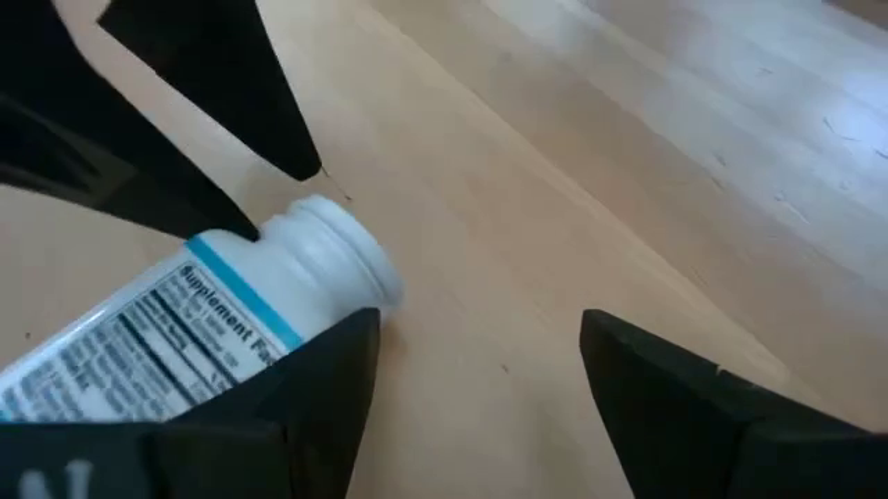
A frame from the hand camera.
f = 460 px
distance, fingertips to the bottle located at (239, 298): 0.056 metres
